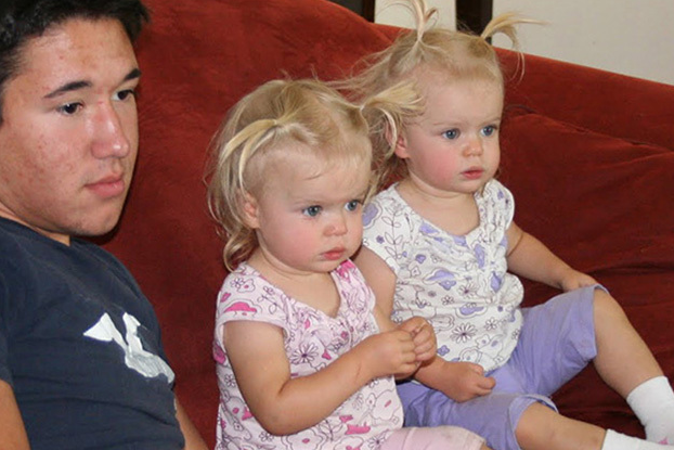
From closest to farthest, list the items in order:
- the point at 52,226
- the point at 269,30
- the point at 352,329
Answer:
the point at 52,226 → the point at 352,329 → the point at 269,30

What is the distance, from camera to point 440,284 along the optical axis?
6.54 ft

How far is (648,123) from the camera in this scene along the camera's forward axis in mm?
2309

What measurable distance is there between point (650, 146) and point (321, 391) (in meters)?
0.87

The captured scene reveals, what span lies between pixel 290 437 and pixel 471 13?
2.85 metres

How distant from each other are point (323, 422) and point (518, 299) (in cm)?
50

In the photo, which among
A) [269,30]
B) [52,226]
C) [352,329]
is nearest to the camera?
[52,226]

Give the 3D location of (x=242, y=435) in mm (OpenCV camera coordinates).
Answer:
(-119, 264, 1705)

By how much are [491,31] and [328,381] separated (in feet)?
2.17

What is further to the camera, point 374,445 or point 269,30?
point 269,30

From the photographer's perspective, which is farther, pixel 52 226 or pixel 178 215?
pixel 178 215

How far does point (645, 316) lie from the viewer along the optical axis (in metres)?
2.06

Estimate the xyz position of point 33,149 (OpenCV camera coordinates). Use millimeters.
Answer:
(-298, -74, 1341)

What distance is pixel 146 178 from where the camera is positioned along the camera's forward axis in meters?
1.83

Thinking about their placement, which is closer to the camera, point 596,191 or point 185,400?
point 185,400

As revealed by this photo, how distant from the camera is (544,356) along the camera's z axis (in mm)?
2018

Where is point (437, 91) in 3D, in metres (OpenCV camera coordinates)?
(0.14, -0.19, 1.96)

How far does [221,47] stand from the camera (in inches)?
79.4

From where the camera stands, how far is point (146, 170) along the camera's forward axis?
1.84m

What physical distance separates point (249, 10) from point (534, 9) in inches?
137

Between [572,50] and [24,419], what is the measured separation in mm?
4395

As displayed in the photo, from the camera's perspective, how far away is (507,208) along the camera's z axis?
6.90 feet

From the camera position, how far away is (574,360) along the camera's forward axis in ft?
6.58
